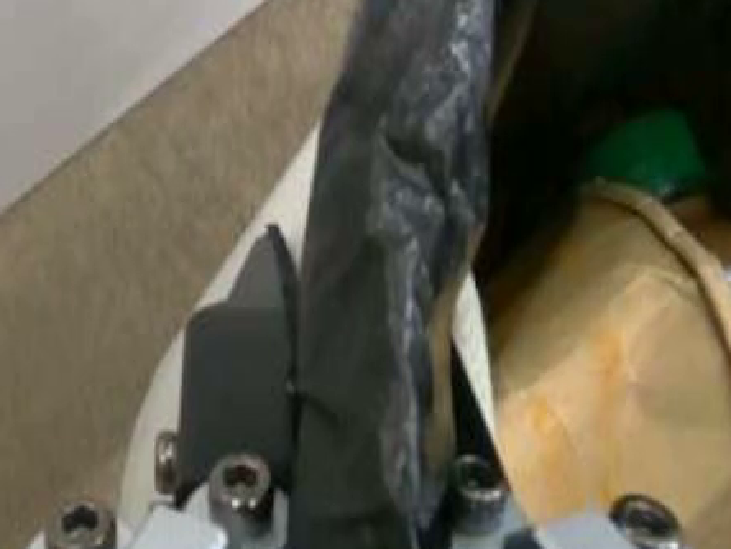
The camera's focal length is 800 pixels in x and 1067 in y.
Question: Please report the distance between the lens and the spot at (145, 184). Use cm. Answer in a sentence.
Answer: From the lens, the spot at (145, 184) is about 52.6 centimeters away.

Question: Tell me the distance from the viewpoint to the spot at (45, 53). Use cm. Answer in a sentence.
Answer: The picture puts the spot at (45, 53) at a depth of 43.5 centimeters.

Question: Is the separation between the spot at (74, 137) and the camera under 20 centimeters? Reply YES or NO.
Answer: NO

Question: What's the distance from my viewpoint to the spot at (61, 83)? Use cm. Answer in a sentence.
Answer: The z-distance from the camera to the spot at (61, 83) is 46.1 centimeters.

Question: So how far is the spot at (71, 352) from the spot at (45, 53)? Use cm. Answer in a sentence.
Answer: The distance separating the spot at (71, 352) and the spot at (45, 53) is roughly 13.8 centimeters.

